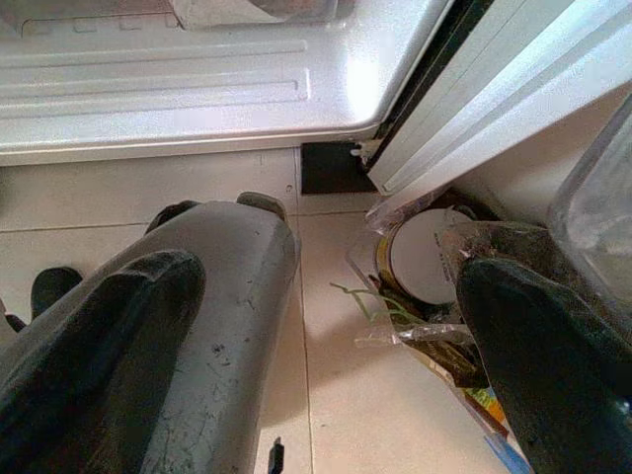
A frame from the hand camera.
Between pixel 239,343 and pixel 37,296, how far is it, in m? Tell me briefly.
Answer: Approximately 0.541m.
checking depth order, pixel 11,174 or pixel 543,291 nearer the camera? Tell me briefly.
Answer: It looks like pixel 543,291 is nearer.
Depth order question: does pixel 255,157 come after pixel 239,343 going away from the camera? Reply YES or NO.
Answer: YES
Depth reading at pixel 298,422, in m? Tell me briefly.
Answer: Its depth is about 0.572m.
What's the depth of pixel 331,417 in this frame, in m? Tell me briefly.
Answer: Estimated at 0.572m.
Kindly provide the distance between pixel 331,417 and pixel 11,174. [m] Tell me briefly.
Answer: Roughly 0.552m.
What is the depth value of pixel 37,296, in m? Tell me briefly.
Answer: Maybe 0.522m.
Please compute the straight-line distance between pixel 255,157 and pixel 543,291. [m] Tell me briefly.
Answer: Just about 0.489m.
